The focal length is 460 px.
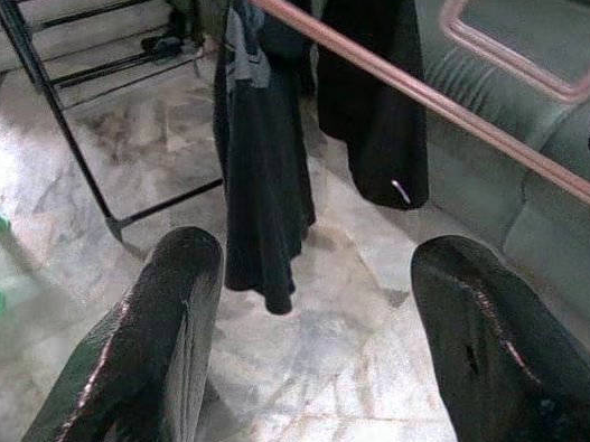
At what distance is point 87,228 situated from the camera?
111.9 centimetres

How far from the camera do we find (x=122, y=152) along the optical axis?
1.319 meters

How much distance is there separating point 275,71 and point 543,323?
547 millimetres

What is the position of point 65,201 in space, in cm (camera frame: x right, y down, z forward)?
(-60.5, -5.0, 118.9)

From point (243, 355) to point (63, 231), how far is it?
1.891ft

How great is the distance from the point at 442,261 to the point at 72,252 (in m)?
1.128

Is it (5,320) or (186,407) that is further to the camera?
(5,320)

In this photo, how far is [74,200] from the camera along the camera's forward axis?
1.192 metres

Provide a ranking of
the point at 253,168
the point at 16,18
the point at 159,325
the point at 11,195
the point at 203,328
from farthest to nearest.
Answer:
1. the point at 11,195
2. the point at 16,18
3. the point at 253,168
4. the point at 203,328
5. the point at 159,325

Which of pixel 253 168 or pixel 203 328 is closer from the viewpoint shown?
pixel 203 328

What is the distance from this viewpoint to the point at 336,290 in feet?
3.376

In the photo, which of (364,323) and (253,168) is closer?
(253,168)

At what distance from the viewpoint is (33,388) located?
33.21 inches

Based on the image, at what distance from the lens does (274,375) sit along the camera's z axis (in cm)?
86.5

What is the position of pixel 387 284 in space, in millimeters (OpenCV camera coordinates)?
(211, 145, 1034)

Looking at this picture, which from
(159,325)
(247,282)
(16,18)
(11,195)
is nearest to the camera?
(159,325)

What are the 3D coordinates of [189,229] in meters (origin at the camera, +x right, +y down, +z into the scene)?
(-0.022, 0.002, 0.094)

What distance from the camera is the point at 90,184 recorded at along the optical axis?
1021mm

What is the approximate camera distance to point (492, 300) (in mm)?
71

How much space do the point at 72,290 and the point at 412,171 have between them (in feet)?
2.494

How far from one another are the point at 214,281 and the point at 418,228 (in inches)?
43.82

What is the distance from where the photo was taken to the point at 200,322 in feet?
0.269

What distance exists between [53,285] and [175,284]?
107.3 centimetres
